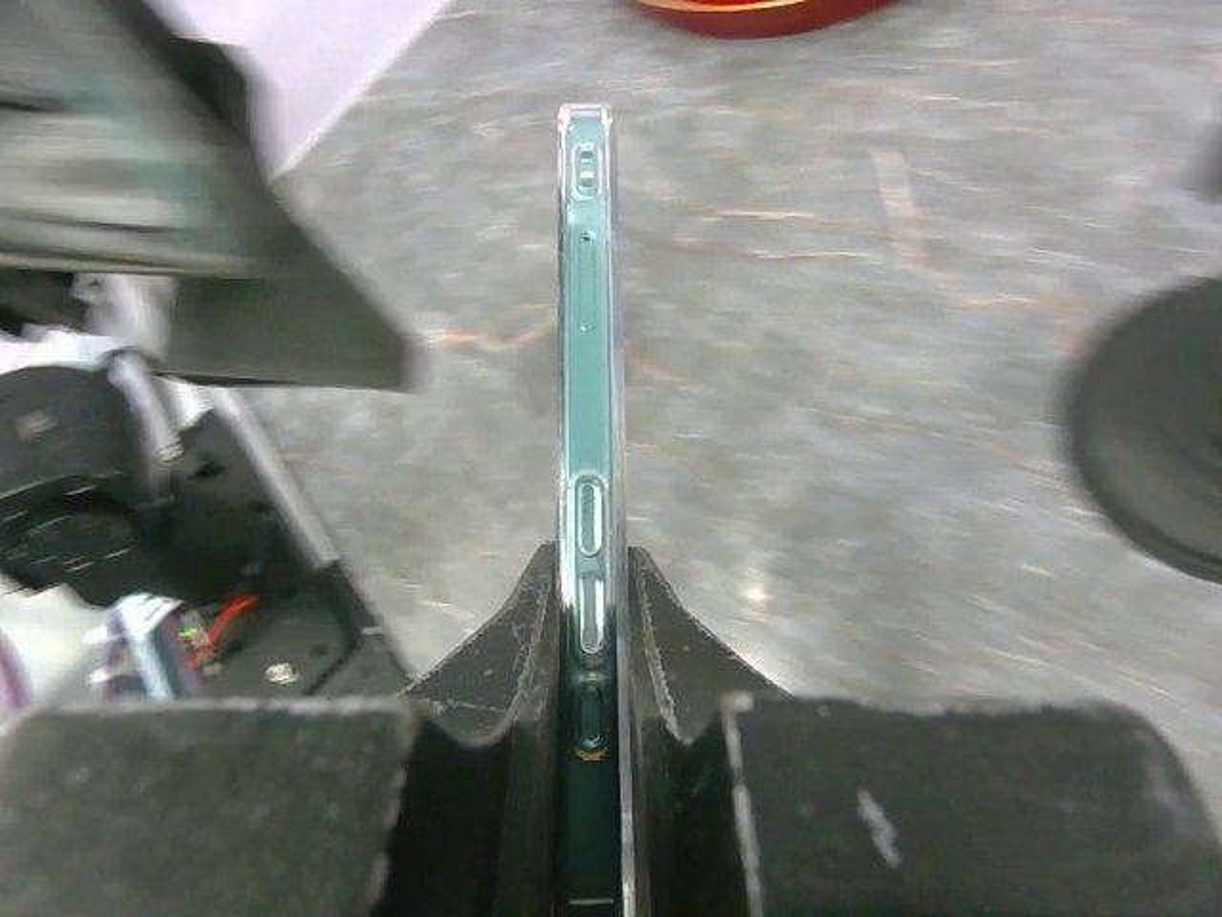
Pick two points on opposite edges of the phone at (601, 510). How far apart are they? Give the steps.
Physical size: about 1.0 cm
Endpoints: (558, 510), (625, 510)
Apparent size = 625 - 558 = 67 px
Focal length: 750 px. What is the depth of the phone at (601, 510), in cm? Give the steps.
Depth = focal length * physical size / apparent size = 750 * 1.0 / 67 = 11.2 cm
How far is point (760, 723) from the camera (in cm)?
3.7
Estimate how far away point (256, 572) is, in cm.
38.4
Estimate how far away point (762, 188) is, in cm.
36.9
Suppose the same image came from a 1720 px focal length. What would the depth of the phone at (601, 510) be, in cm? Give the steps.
Depth = focal length * physical size / apparent size = 1720 * 1.0 / 67 = 25.7 cm
